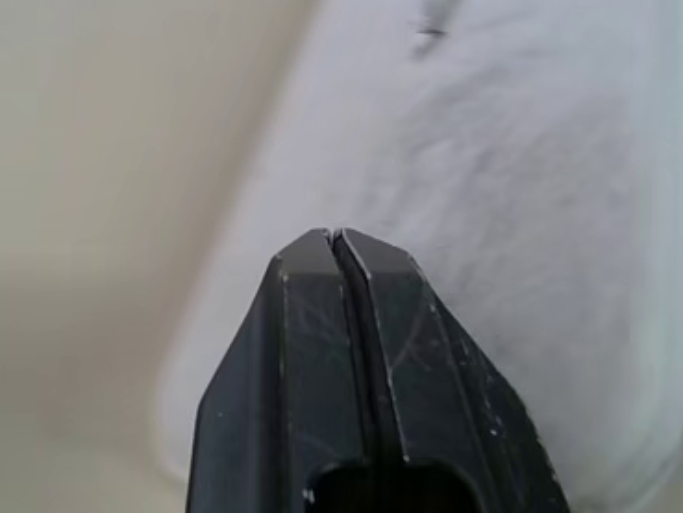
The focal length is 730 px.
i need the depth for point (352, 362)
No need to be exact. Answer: approximately 7 cm
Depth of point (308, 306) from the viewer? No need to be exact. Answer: approximately 7 cm
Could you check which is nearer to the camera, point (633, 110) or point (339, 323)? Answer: point (339, 323)
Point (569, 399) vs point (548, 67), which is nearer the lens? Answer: point (569, 399)
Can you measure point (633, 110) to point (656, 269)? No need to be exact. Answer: approximately 2 cm
